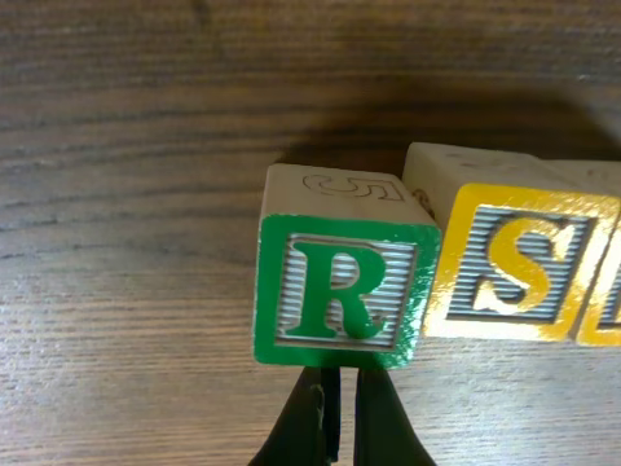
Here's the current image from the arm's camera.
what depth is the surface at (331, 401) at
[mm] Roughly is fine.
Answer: About 83 mm.
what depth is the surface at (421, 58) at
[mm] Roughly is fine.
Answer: About 86 mm.
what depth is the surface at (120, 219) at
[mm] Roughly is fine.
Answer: About 98 mm.
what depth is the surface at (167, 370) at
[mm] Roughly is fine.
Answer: About 116 mm.
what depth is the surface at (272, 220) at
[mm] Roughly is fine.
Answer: About 67 mm.
